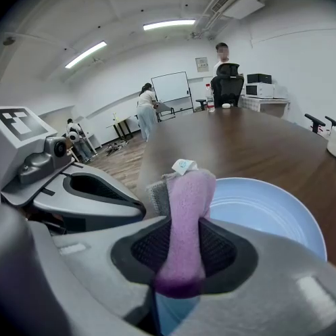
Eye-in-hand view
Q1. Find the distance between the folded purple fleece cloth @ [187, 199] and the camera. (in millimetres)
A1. roughly 100 millimetres

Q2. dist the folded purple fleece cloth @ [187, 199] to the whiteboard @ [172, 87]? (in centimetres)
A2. roughly 421.8 centimetres

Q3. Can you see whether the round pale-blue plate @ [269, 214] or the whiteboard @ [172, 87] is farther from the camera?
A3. the whiteboard

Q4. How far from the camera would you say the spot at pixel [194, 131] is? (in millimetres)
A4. roughly 491 millimetres

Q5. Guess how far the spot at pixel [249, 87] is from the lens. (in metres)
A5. roughly 1.228 metres

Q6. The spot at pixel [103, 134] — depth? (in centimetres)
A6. roughly 398.8 centimetres

